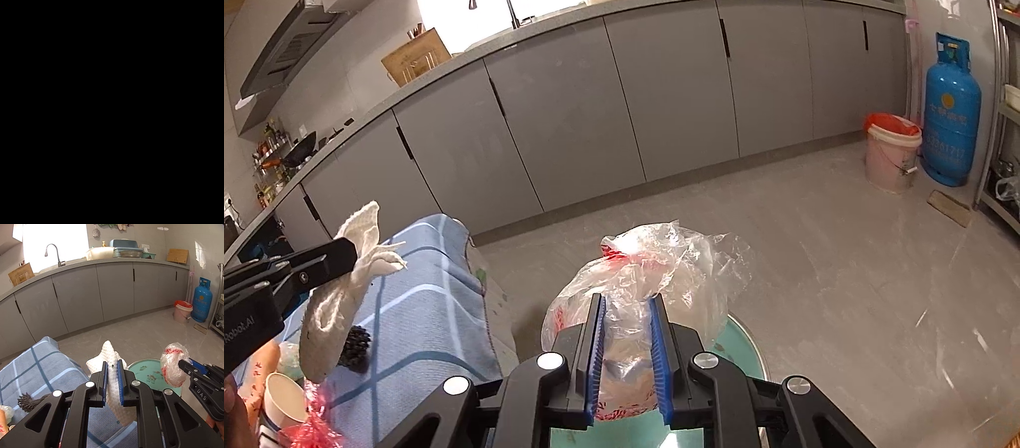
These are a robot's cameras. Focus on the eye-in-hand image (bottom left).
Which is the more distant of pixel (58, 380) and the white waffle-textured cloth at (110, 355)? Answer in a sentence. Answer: That would be pixel (58, 380).
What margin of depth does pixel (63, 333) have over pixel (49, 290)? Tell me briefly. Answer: 0.316 m, approximately.
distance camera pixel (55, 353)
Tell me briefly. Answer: Depth: 0.316 m.
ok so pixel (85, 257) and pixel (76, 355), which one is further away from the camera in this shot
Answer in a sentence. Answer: It would be pixel (85, 257).
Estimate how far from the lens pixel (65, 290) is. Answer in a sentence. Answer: It's about 0.859 m away.
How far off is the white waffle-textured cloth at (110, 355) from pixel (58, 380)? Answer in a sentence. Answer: That's roughly 0.191 m.
